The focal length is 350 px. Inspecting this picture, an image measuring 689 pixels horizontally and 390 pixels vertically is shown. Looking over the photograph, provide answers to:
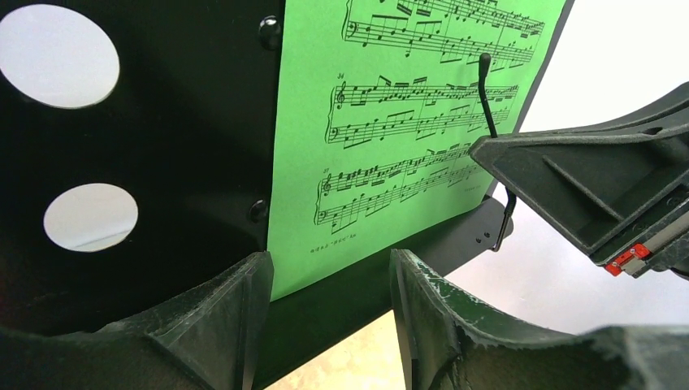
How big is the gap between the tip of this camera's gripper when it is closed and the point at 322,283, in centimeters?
3.9

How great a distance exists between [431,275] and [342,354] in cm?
58.4

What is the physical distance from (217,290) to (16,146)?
60 mm

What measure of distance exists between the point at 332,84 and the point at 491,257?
2.026 ft

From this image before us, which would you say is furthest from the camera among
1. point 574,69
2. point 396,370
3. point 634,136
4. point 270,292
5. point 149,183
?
point 396,370

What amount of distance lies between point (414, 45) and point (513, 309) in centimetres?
64.8

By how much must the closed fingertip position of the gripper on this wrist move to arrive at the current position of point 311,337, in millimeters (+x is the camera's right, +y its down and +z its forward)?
(-9, 37, 8)

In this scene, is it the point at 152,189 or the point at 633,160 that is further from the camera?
the point at 633,160

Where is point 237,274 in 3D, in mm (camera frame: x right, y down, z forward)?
(-36, 24, 112)

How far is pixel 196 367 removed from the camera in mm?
77

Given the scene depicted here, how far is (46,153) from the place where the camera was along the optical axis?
0.290 ft

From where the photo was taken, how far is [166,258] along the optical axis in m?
0.12

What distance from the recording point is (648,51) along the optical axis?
0.44m

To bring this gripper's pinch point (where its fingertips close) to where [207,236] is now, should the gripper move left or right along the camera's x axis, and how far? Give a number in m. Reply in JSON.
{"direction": "left", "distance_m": 0.045}

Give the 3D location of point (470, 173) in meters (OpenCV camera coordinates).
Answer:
(0.089, -0.019, 0.259)

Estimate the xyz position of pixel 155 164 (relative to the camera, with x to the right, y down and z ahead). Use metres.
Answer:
(-0.060, -0.010, 0.107)

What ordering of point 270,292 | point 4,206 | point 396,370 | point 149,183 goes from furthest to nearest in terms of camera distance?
point 396,370
point 270,292
point 149,183
point 4,206

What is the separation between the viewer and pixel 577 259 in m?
0.56

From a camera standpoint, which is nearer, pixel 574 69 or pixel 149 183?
pixel 149 183

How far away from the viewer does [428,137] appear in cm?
20.2

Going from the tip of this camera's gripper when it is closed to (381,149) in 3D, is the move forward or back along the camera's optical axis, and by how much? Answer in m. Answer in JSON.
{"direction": "forward", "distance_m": 0.030}

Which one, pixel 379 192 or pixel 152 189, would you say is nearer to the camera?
pixel 152 189

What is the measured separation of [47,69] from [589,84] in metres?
0.60

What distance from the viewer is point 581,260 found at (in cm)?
56.0

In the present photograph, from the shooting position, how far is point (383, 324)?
0.71 meters

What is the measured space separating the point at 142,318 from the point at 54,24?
7.0cm

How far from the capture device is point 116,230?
0.11 meters
